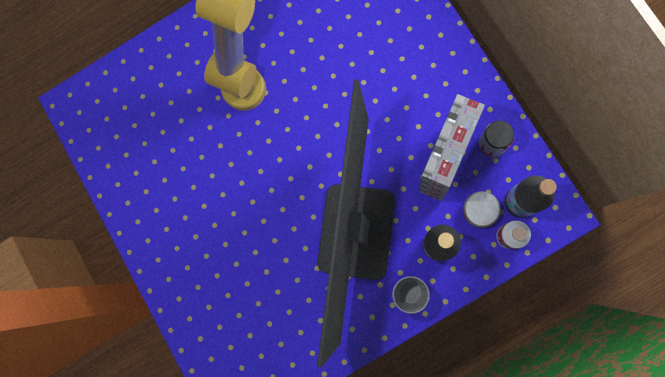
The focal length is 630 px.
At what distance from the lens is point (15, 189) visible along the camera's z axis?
2309mm

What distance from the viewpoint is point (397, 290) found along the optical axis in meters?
1.463

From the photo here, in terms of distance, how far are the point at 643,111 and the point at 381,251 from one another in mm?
672

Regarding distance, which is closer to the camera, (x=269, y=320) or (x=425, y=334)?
(x=269, y=320)

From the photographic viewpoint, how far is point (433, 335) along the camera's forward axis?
6.800 feet

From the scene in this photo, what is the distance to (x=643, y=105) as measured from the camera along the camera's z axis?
1.385 metres

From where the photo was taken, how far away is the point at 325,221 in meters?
1.538

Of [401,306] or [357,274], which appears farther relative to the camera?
[357,274]

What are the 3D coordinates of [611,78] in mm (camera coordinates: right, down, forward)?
(648, -254, 1455)

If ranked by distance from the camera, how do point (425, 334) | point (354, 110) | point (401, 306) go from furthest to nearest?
point (425, 334)
point (401, 306)
point (354, 110)

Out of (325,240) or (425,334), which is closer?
(325,240)

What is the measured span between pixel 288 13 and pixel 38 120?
1229 millimetres

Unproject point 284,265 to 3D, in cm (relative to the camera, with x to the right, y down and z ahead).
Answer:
(-11.9, 19.1, 154.6)

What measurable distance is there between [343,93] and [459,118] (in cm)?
41.1

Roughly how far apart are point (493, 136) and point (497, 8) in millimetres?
638

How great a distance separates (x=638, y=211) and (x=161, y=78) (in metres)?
1.547

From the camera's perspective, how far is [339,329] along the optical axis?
4.462 feet

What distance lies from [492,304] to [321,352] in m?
1.111

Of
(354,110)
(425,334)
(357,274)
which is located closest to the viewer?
(354,110)

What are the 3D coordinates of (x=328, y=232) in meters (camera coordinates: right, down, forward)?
(-0.009, 0.109, 1.533)

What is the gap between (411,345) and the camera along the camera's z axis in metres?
2.077

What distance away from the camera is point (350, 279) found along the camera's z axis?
152.3cm

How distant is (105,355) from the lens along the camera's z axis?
219.5cm
